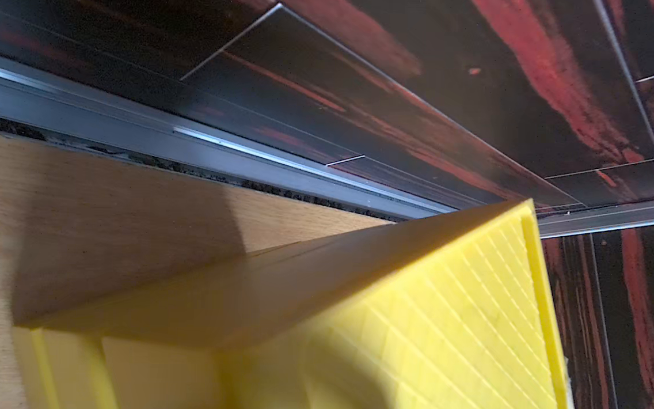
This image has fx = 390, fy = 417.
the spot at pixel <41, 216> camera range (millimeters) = 223
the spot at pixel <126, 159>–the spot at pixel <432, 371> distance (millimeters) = 261
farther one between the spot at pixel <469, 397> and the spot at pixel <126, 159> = spot at pixel <126, 159>
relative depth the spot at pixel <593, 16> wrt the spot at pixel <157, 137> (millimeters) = -74
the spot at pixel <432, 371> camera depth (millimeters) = 106
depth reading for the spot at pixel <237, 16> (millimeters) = 207
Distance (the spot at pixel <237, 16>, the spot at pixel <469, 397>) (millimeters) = 193
